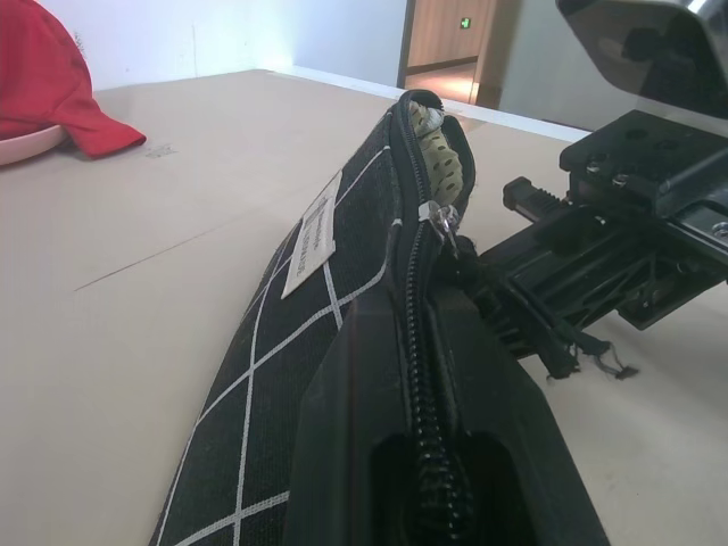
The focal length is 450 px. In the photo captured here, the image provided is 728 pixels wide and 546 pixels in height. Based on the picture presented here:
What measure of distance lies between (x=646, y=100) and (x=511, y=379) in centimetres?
11.2

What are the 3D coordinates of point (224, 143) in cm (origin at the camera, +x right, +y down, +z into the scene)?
(-14.6, -13.1, 46.3)

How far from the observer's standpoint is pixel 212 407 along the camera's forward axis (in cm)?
15.8

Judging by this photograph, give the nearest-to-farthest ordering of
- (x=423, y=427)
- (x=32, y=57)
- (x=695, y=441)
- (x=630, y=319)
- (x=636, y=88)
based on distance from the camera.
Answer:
(x=423, y=427), (x=636, y=88), (x=630, y=319), (x=695, y=441), (x=32, y=57)

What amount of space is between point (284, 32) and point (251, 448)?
90.5 centimetres

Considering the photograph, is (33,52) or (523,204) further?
(33,52)

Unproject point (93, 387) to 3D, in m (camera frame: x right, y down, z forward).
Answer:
(-0.116, 0.049, 0.189)

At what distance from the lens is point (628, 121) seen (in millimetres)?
143

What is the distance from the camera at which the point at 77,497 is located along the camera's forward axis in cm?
15.0

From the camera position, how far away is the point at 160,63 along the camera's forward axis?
685mm

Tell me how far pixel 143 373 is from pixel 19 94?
1.069 ft

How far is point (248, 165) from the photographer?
1.370ft

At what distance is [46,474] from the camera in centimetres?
15.6

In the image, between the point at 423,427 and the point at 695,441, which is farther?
the point at 695,441

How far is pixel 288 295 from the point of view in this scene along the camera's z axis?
0.519 feet

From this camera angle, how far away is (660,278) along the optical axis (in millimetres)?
140

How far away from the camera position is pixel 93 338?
0.700 feet

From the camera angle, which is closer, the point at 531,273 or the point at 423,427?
the point at 423,427

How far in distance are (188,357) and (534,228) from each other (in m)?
0.159

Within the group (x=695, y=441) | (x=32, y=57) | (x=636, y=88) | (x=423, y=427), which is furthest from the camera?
(x=32, y=57)

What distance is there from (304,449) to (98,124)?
0.457m

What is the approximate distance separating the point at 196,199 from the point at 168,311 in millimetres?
140

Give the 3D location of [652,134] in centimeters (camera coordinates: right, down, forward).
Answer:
(8.5, -4.1, 13.5)
